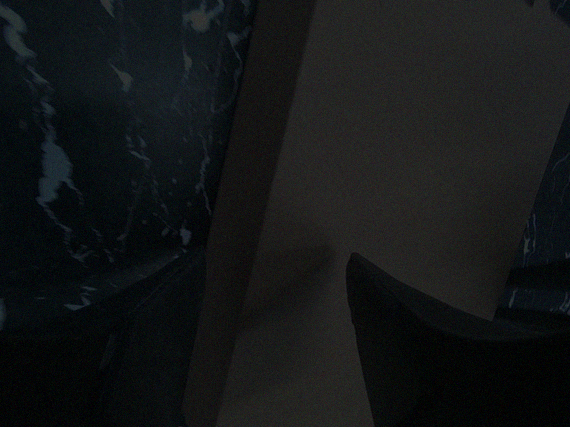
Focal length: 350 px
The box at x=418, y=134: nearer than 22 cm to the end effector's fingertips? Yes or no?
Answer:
Yes.
